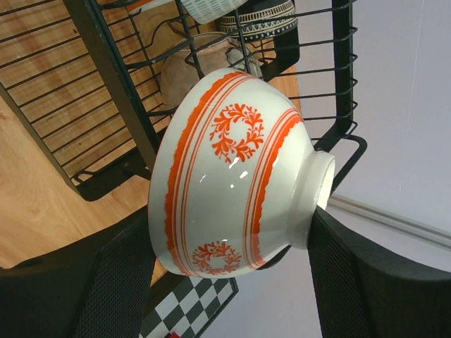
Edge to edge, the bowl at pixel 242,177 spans 0.067 m.
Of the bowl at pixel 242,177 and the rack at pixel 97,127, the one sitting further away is the rack.
